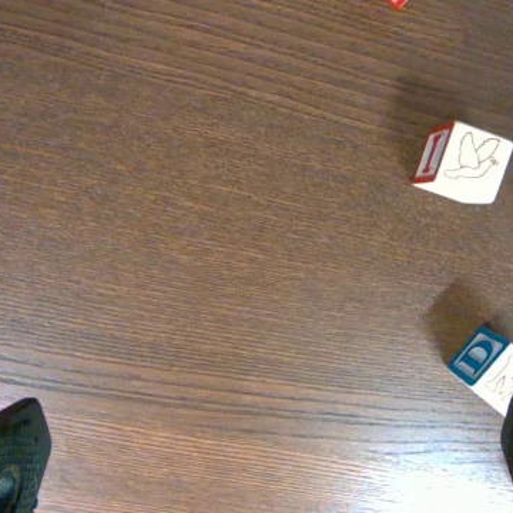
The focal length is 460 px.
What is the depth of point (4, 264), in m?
0.229
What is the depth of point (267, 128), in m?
0.231
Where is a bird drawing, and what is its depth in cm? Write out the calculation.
Location: (475, 156)
Edges: (459, 154), (495, 163)
Size in the image = sqrt((495 - 459)^2 + (163 - 154)^2) = 37 px
True size ≈ 1.7 cm
Depth = focal length * true size / size in the image = 460 * 1.7 / 37 = 21.1 cm
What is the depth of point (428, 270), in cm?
24.7
